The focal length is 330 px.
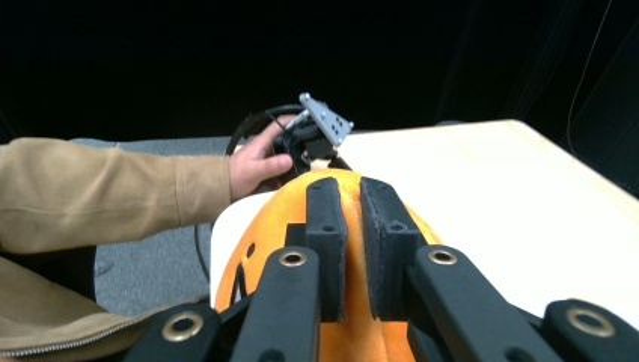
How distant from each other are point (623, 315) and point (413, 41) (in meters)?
1.281

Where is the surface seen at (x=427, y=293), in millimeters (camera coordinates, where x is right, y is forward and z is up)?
(22, 65, -22)

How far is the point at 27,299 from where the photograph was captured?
11.82 inches

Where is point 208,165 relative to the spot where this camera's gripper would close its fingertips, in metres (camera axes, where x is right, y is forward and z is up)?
(-0.136, 0.265, 0.024)

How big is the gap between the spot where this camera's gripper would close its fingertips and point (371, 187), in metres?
0.012

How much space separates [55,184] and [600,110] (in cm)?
189.2

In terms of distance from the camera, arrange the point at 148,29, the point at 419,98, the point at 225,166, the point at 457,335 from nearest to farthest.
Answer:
1. the point at 457,335
2. the point at 225,166
3. the point at 148,29
4. the point at 419,98

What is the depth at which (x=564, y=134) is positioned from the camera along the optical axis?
1.626m

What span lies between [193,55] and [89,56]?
0.364 metres

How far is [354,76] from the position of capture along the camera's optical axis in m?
1.427

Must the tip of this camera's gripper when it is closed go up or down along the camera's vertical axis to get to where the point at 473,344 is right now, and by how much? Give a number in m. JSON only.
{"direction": "down", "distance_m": 0.018}

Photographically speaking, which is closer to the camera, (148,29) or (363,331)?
(363,331)

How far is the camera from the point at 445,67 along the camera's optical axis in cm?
147.9

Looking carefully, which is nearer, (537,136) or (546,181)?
(546,181)

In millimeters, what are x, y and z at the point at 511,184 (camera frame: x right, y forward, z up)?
(298, 504, -6)

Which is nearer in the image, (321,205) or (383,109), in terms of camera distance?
(321,205)

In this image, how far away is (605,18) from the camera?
1.347 m

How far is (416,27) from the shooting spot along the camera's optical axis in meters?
1.358

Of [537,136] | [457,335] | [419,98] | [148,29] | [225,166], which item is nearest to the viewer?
[457,335]

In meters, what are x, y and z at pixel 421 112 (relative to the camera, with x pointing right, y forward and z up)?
(0.499, 1.596, 0.333)

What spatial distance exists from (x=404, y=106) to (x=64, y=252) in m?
1.455

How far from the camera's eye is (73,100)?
4.150 feet

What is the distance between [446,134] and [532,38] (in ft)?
4.115

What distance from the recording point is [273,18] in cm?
123.1

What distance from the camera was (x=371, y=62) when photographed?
1.405 m

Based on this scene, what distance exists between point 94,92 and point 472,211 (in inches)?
55.43

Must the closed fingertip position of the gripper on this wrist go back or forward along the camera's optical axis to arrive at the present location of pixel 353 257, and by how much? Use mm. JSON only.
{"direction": "back", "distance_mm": 20}
